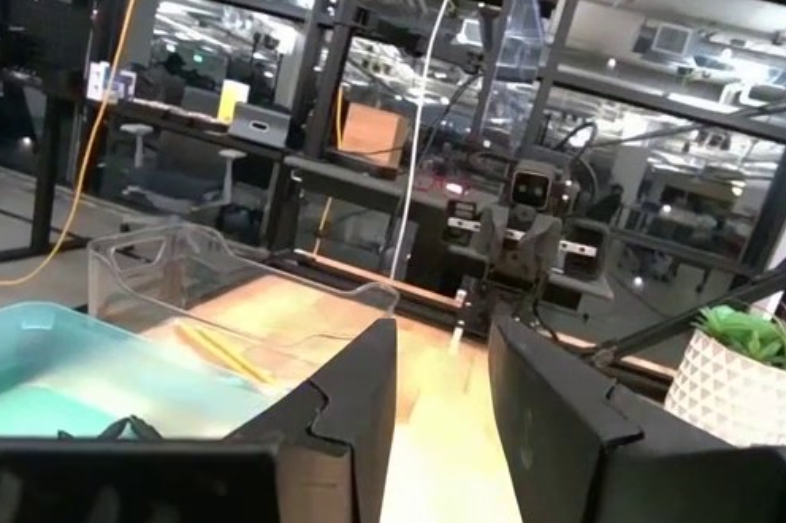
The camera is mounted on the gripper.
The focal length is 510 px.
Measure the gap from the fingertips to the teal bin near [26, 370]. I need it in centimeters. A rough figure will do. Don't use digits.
forty-one centimetres

